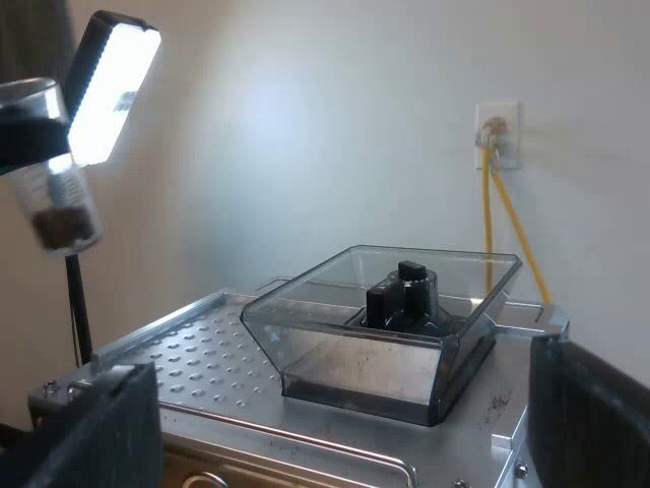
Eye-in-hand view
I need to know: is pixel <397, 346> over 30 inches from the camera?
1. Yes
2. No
2
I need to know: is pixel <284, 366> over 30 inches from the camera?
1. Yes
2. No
2
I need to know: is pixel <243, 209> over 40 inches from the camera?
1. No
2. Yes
2
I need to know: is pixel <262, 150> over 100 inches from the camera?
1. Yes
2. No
2
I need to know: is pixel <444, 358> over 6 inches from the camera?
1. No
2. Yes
2
